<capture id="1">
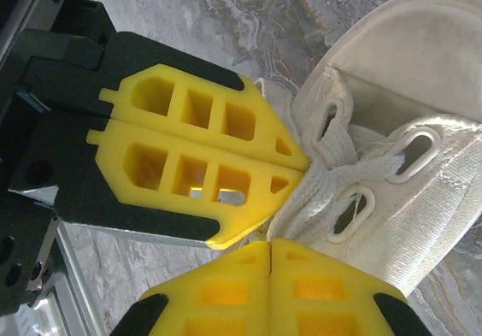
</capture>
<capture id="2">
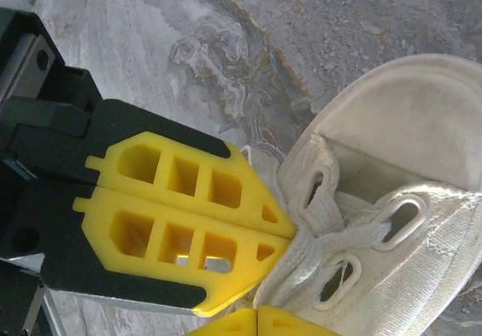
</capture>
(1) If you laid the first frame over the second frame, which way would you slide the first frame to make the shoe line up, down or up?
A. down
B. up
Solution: A. down
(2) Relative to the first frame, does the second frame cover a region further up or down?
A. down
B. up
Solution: B. up
